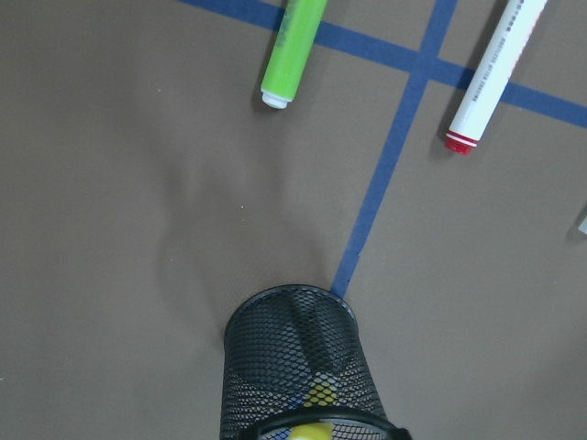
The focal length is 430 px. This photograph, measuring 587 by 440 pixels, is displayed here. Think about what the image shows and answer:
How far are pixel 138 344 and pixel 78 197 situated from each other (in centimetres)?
9.6

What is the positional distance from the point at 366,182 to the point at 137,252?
12.9cm

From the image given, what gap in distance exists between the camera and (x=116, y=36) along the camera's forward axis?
187 millimetres

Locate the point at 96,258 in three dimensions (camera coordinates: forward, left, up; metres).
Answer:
(0.230, 0.106, -0.020)

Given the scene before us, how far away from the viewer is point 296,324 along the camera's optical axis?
22.0cm

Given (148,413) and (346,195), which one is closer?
(346,195)

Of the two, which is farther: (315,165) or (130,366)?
(130,366)

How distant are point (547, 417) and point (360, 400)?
0.225m

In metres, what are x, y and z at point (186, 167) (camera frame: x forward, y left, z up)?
(0.214, 0.054, 0.027)

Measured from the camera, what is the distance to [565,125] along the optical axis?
0.226 m

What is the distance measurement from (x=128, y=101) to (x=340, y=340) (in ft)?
0.508

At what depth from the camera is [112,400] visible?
0.270m

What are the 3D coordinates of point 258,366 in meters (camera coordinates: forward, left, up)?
(0.200, 0.017, -0.068)

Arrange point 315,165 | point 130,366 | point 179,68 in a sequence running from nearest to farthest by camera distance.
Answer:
point 179,68
point 315,165
point 130,366

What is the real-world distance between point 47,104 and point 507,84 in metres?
0.223

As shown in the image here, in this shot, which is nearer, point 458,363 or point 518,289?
point 518,289

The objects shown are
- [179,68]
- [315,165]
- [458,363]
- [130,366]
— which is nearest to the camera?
[179,68]

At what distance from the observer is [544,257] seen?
10.20 inches

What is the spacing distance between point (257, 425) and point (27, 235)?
0.505 feet

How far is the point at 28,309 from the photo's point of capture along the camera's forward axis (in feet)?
0.781

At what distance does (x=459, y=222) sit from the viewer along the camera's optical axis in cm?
24.3

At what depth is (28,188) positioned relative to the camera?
211mm

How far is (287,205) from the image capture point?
0.228 m
